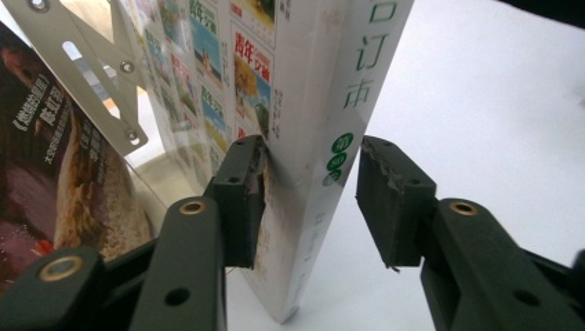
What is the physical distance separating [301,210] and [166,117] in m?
0.172

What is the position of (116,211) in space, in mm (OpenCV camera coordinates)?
(-109, 29, 185)

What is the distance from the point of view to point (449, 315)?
6.5 centimetres

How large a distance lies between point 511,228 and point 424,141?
0.099 meters

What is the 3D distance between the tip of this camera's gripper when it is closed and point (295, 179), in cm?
2.1

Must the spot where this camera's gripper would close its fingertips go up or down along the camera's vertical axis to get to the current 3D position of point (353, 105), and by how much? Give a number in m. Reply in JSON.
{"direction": "up", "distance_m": 0.022}

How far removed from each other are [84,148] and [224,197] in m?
0.142

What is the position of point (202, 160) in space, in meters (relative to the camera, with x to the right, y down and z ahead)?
(-0.059, -0.003, 0.198)

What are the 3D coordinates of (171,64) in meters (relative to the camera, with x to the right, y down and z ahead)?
(-0.069, -0.058, 0.171)

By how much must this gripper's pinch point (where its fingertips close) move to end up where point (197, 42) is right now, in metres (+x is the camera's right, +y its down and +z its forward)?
(-0.049, -0.058, 0.011)

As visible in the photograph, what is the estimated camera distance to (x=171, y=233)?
6.5 cm

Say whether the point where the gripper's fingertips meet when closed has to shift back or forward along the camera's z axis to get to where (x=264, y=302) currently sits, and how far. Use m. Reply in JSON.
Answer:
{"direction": "forward", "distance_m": 0.082}

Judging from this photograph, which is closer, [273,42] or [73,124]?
[273,42]

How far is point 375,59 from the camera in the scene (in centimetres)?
6.9

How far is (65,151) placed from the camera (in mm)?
157

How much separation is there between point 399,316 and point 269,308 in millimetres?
84

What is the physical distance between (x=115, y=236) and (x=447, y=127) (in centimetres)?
29.1

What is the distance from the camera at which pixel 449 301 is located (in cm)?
6.6

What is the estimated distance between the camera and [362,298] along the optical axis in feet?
0.657

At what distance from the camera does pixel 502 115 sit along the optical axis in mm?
296

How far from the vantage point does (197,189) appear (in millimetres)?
239

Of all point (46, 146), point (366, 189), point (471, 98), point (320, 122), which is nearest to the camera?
point (320, 122)

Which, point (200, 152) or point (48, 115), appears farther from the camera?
point (200, 152)

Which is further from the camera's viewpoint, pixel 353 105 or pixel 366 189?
pixel 366 189

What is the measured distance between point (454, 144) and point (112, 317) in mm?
291

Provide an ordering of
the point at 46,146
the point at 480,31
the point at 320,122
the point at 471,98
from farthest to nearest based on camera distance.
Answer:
the point at 480,31, the point at 471,98, the point at 46,146, the point at 320,122

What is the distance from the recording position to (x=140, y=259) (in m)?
0.069
